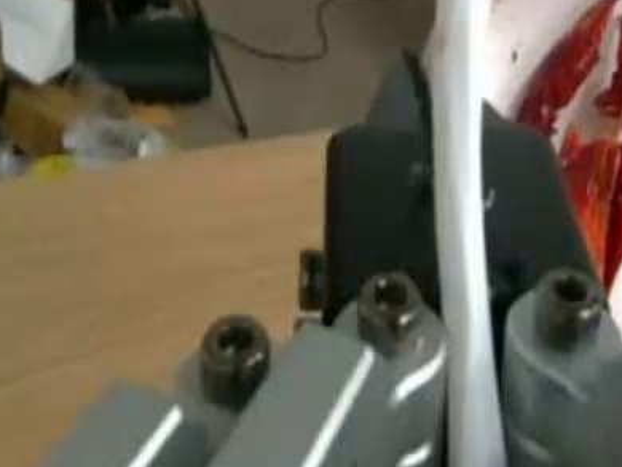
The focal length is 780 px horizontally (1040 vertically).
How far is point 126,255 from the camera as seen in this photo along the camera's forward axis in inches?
22.51

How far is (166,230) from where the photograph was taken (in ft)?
1.945

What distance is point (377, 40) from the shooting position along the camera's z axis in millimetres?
2473

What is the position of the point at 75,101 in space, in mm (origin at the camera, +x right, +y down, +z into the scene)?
(-547, -236, 1829)

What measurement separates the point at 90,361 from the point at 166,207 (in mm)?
127

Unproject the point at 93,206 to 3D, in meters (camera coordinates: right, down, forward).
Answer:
(-0.164, -0.017, 0.601)

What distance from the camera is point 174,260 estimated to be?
575 millimetres

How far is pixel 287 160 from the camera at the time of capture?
2.175ft

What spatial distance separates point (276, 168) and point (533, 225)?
54.3 centimetres

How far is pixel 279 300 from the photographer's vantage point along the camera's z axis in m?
0.558

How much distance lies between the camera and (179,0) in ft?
7.634

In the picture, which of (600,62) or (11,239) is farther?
(11,239)

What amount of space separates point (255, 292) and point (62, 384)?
137mm

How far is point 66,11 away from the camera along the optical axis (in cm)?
176.9

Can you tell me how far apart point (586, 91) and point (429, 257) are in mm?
116

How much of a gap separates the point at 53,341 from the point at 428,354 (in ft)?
1.501

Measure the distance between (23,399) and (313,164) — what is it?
10.74 inches

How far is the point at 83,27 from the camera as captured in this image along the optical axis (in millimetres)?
2075

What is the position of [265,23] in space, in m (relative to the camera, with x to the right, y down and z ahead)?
(-0.141, -0.506, 2.444)
